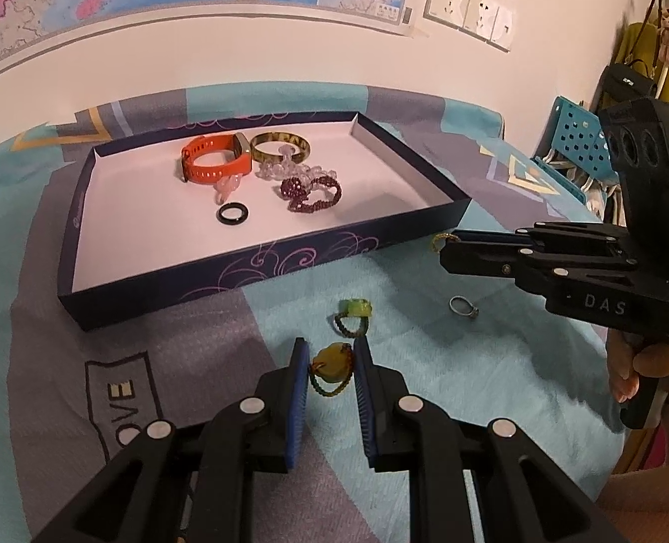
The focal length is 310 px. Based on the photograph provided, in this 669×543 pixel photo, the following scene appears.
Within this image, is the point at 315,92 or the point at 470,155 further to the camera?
the point at 470,155

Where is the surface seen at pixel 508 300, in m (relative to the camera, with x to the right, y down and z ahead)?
(0.134, 0.023, 0.210)

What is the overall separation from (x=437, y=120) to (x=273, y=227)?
1.407 feet

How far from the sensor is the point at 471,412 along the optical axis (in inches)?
5.75

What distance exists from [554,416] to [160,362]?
23.8 cm

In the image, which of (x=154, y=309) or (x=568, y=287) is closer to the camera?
(x=568, y=287)

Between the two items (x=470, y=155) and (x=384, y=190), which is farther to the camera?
(x=470, y=155)

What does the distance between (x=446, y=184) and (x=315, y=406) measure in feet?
0.711

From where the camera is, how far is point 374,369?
3.82 inches

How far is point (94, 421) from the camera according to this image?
0.102 m

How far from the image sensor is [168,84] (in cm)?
27.9

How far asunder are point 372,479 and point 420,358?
2.91 inches

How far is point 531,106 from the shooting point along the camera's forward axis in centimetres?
60.2

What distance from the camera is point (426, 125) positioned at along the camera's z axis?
18.87 inches

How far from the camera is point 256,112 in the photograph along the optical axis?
0.342m

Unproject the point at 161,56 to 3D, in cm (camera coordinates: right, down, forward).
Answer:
(-19.9, -24.9, 24.8)

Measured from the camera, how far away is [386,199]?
26.6 centimetres

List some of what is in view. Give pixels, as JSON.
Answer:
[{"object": "silver ring", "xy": [463, 307]}, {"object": "bangle", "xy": [279, 145]}, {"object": "amber bead ring", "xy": [329, 369]}, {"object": "green bead ring", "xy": [353, 315]}, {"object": "black ring", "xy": [232, 214]}, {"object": "orange watch", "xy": [214, 160]}]
